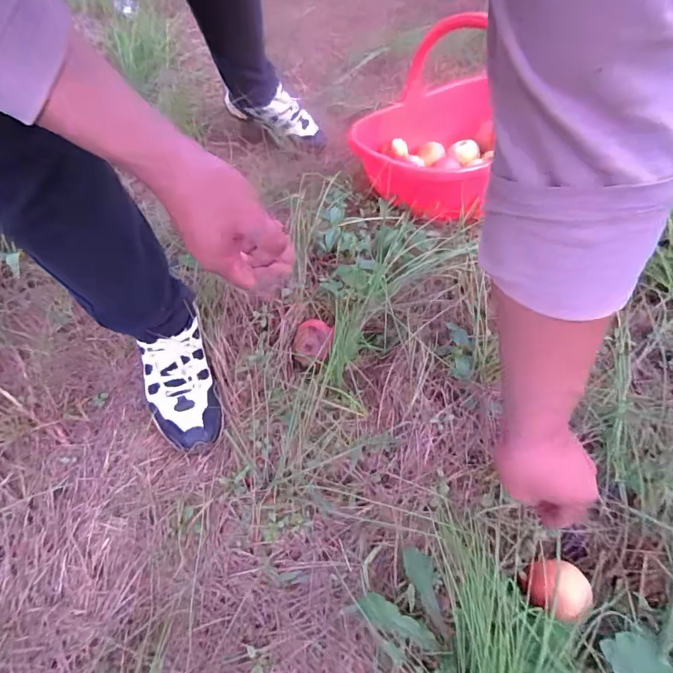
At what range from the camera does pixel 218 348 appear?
27.07 inches

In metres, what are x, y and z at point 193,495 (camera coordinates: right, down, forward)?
(-0.205, 0.225, 0.598)

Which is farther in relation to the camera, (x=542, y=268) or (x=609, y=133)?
(x=542, y=268)

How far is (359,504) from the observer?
0.596 m

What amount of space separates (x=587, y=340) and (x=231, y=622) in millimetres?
519

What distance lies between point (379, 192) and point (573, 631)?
2.485 feet

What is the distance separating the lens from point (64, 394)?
66.1 centimetres

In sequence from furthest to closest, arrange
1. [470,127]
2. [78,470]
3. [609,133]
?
1. [470,127]
2. [78,470]
3. [609,133]

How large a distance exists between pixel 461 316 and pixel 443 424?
0.234 metres

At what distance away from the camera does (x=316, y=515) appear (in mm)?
597

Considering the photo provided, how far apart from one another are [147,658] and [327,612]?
221 millimetres

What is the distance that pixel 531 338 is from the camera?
1.182 feet

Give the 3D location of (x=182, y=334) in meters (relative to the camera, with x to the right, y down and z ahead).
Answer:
(-0.236, -0.003, 0.640)

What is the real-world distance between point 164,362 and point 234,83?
26.82 inches

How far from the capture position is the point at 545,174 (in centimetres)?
25.3

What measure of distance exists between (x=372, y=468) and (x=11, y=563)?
1.630ft

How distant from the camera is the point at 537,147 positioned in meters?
0.244

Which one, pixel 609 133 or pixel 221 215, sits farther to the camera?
pixel 221 215

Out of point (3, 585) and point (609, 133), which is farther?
point (3, 585)

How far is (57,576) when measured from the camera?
0.528 meters

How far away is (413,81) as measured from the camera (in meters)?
0.982

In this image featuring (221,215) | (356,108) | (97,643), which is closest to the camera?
(221,215)

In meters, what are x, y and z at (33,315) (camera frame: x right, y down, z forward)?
(-0.551, -0.038, 0.750)
